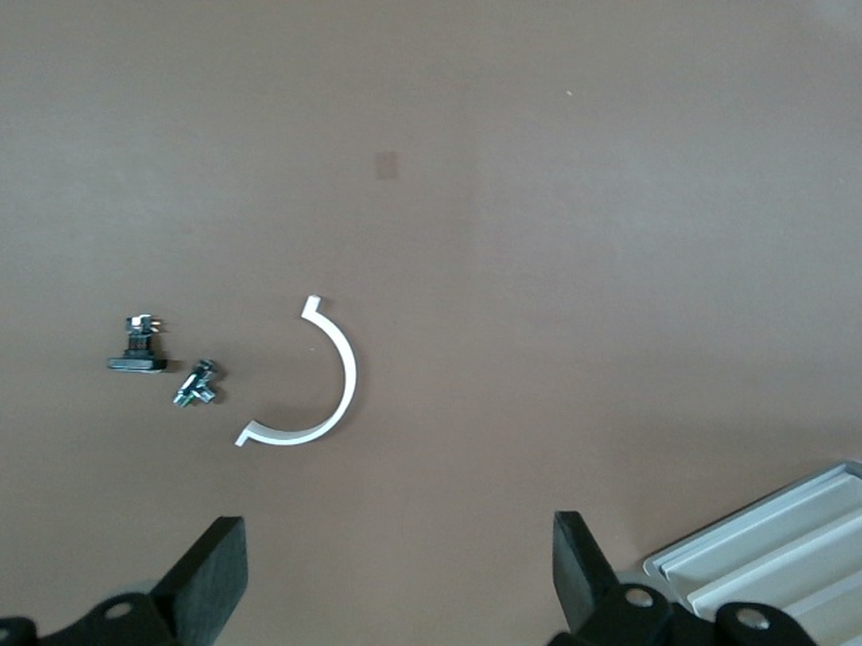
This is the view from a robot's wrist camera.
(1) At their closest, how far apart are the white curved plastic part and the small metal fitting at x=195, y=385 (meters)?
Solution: about 0.048 m
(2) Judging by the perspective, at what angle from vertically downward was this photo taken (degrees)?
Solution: about 7 degrees
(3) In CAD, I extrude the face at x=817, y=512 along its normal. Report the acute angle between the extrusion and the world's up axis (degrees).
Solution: about 20 degrees
